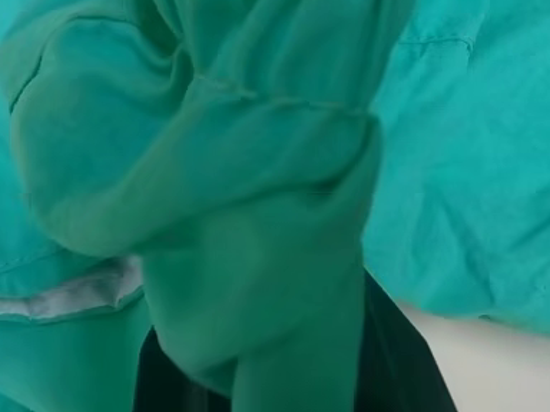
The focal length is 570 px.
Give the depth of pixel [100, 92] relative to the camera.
0.065 metres.
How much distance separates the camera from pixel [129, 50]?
0.068 metres.
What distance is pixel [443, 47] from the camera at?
0.134 metres.
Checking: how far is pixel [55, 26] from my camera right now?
0.071 metres.
